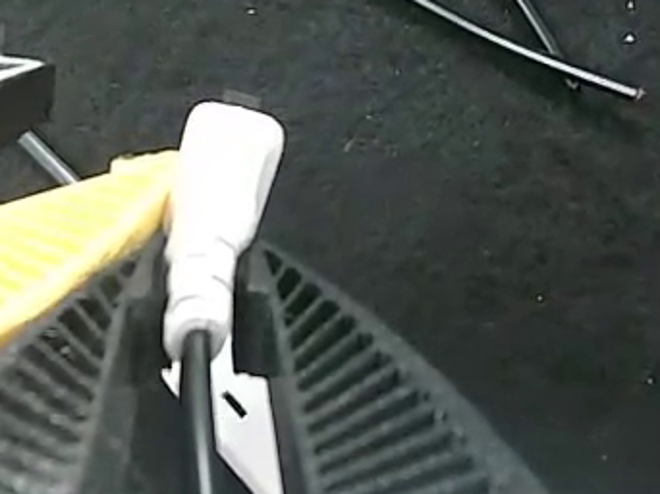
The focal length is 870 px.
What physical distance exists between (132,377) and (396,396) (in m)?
0.031

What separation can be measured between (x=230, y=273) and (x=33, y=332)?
2.7 cm

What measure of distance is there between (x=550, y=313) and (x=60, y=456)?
0.131m

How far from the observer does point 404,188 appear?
206mm

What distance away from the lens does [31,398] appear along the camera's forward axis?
3.65 inches

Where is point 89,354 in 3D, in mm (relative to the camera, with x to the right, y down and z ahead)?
(-27, 12, 100)

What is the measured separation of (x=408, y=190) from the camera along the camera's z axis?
0.674 ft

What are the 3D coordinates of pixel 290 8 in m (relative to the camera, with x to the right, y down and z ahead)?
(-0.010, -0.061, 0.221)

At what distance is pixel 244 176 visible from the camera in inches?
4.85

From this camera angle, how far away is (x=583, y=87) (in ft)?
0.679

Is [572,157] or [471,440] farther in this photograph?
[572,157]

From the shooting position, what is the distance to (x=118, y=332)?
103 millimetres

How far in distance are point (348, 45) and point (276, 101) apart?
2.3cm

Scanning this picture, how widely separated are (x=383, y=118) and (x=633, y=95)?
56 millimetres

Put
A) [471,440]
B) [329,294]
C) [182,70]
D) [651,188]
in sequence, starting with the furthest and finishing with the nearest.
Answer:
[182,70], [651,188], [329,294], [471,440]

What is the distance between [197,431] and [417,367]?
0.026 metres

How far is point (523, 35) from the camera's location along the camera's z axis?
21.2cm

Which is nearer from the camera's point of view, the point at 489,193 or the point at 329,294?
the point at 329,294

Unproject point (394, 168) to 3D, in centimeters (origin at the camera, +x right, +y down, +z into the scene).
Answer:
(1.5, -1.8, 20.7)

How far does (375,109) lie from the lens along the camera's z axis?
211mm

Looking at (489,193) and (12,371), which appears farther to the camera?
(489,193)

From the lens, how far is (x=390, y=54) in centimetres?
21.4

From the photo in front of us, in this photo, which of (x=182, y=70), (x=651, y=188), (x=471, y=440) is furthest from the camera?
(x=182, y=70)
